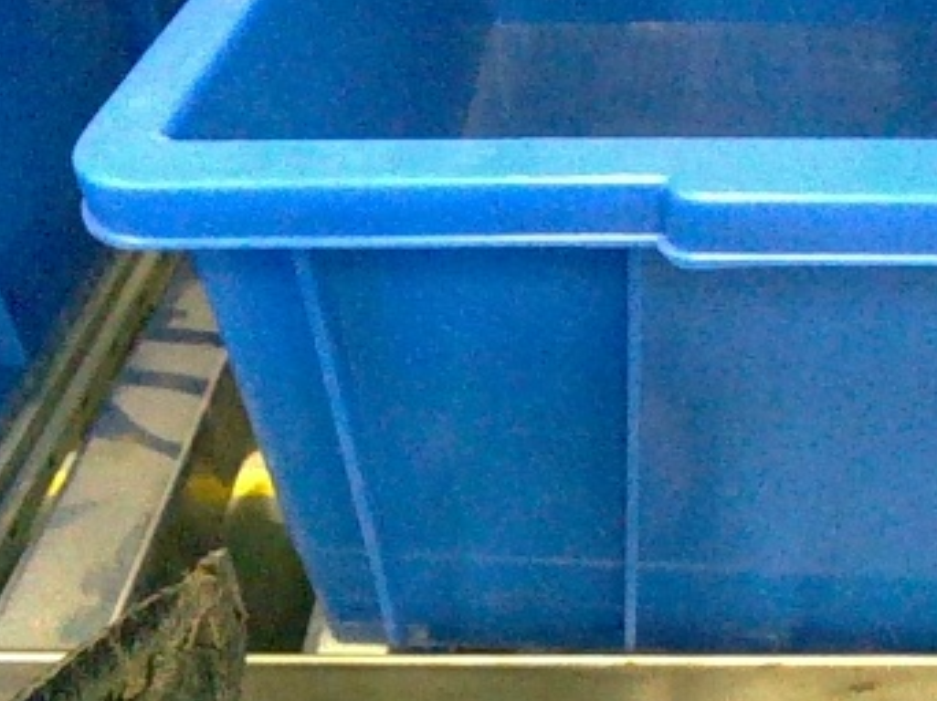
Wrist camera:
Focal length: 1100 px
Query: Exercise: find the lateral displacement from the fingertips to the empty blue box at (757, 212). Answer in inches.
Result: About 0.8 inches to the right.
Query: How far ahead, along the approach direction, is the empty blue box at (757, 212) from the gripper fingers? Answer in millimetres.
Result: 101 millimetres more.
